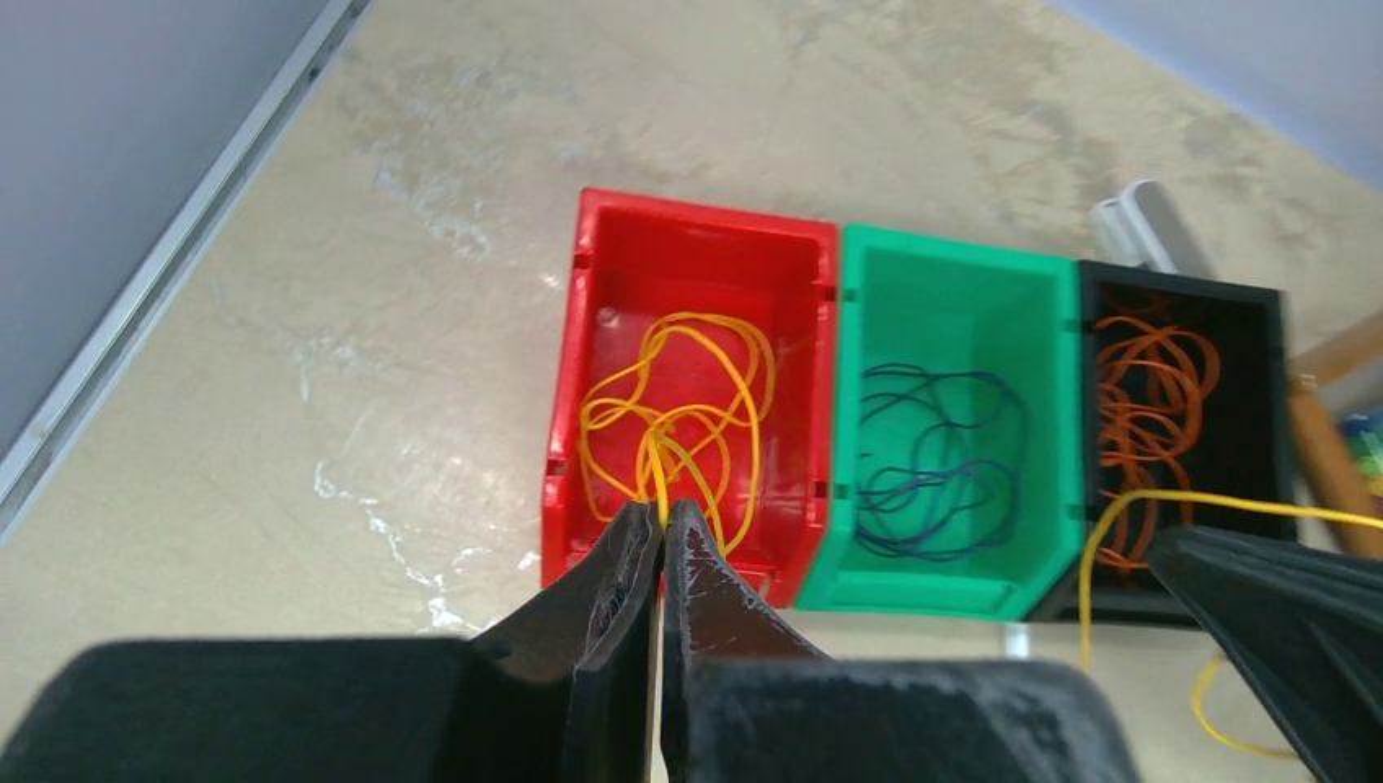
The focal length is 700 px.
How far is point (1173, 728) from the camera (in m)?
0.397
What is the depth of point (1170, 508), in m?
0.399
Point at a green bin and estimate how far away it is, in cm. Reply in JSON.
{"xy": [953, 305], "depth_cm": 39.1}
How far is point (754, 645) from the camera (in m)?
0.077
